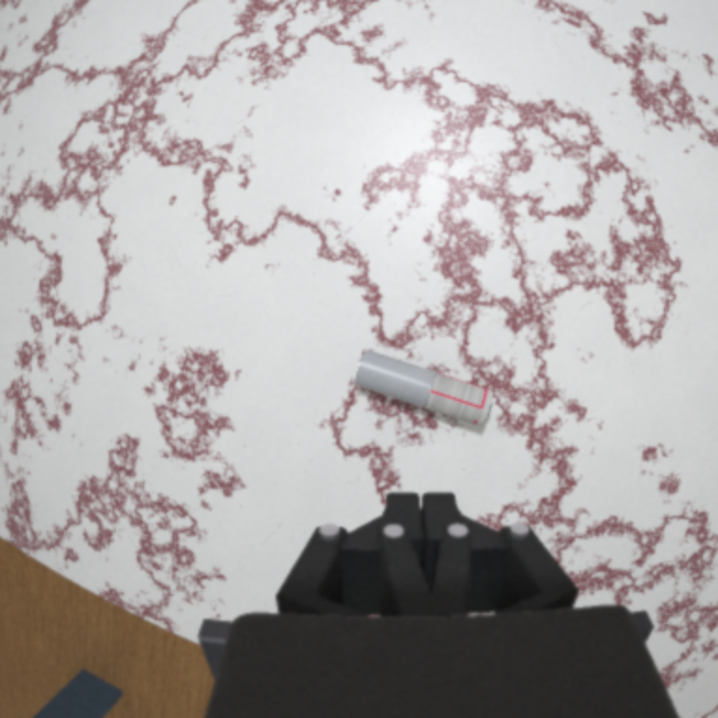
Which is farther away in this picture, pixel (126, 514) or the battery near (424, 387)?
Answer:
pixel (126, 514)
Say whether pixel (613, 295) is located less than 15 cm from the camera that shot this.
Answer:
nope
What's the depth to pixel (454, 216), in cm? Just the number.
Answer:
24.4
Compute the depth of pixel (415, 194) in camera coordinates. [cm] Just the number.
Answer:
24.6
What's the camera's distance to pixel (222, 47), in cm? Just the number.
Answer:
25.8
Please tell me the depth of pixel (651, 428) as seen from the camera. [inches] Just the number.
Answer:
9.2
